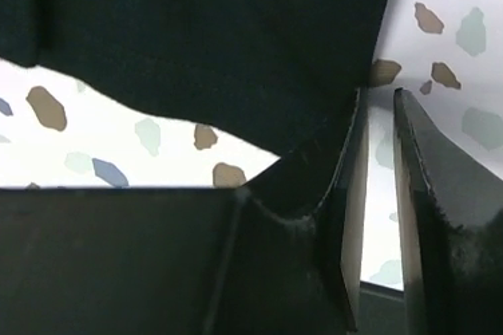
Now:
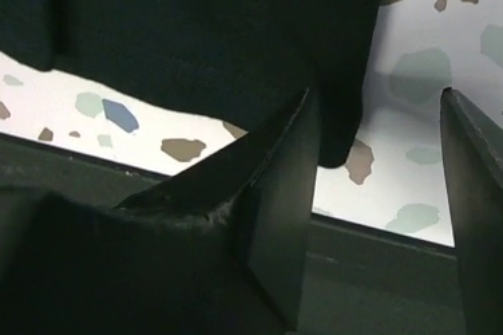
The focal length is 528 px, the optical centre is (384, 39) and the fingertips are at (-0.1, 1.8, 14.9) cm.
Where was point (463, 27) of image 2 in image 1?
[446, 109]
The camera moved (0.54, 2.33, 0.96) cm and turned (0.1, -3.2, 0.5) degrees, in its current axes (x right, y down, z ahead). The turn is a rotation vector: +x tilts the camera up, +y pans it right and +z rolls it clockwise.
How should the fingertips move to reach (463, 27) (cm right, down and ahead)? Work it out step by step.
In image 1: (446, 109)
Lens distortion: small
With the camera's turn undone = (446, 109) rotated by (-0.1, 3.2, -0.5) degrees = (477, 110)
Parallax in y = 110 − 27 = 83 px
Pixels from centre = 110 − 39 = 71 px
Depth = (focal length × move down − pixels from centre × move ahead) ÷ parallax = (528 × 2.33 − 71 × 0.96) ÷ 83 = (1230.24 − 68.16) ÷ 83 = 1162.08 ÷ 83 = 14.0 cm
Right of the camera = (x − centre x) × depth ÷ focal length = (463 − 384) × 14.0 ÷ 528 = 2.1 cm
Down from the camera = (y − centre y) × depth ÷ focal length = (27 − 39) × 14.0 ÷ 528 = -0.3 cm
From the fingertips = (right, down, depth) − fingertips = (2.1, -0.3, 14.0) − (-0.1, 1.8, 14.9) = (2.2, -2.1, -0.9) cm
If I closed now, would that point be between the fingertips? no
